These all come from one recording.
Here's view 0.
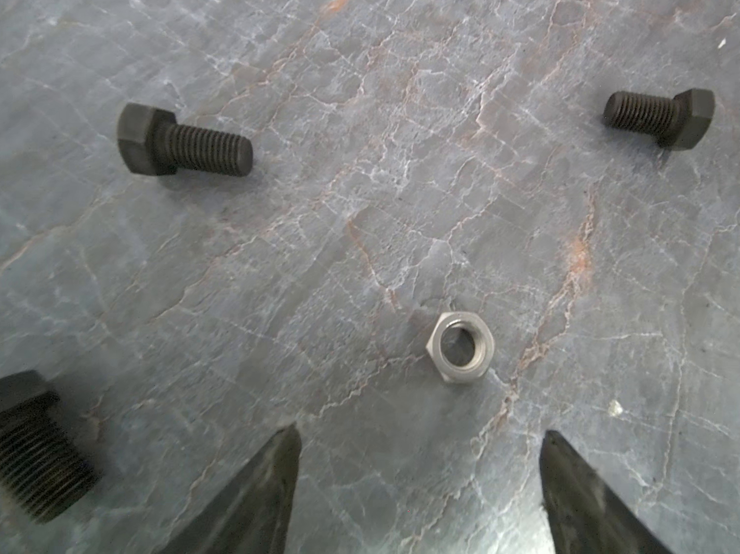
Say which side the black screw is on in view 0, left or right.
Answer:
left
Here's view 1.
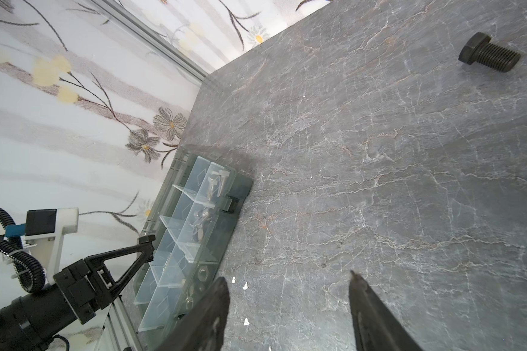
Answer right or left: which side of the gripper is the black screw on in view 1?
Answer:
right
